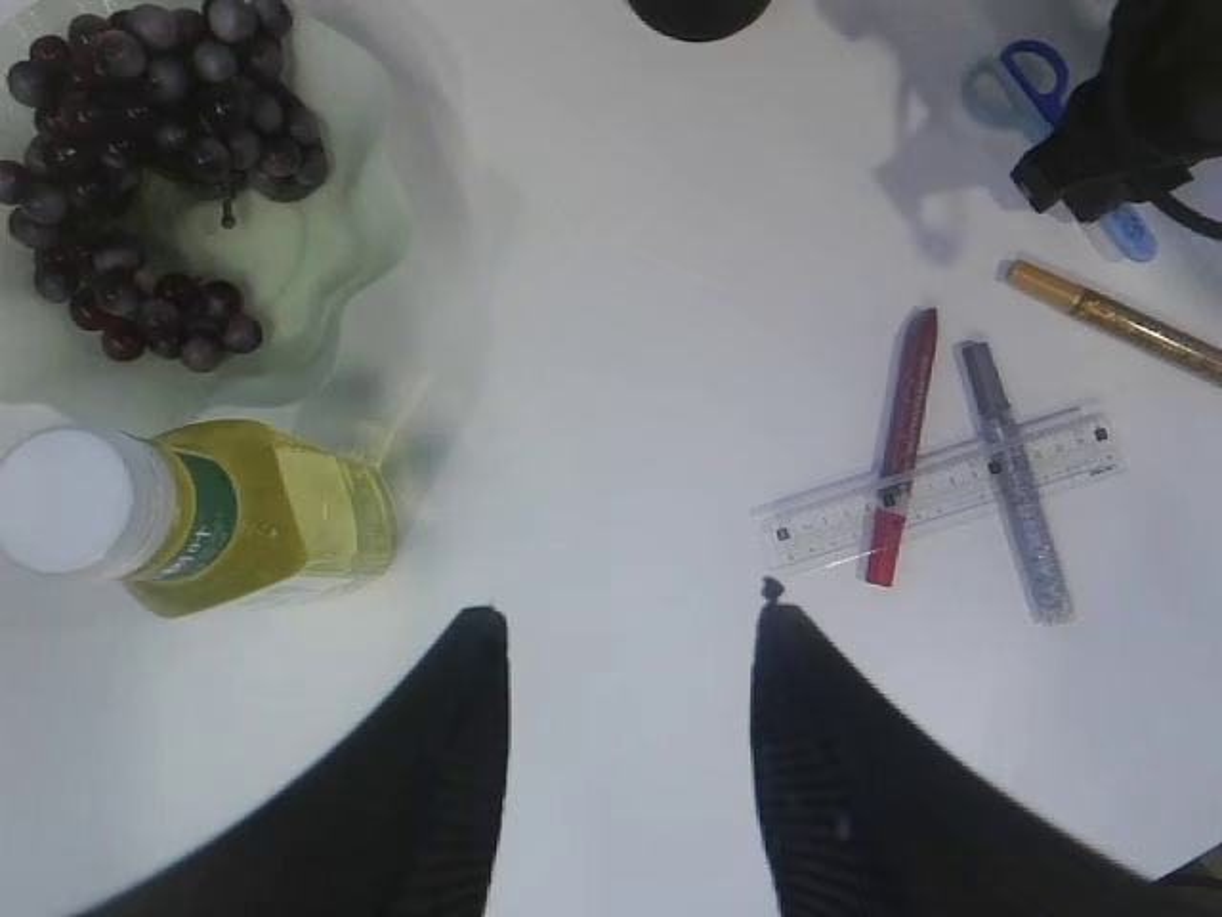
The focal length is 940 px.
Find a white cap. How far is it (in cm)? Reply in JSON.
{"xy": [86, 495], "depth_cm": 24.1}
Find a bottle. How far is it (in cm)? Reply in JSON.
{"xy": [210, 514], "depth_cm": 28.0}
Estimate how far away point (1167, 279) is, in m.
0.45
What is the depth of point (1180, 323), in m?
0.45
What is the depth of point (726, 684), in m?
0.43
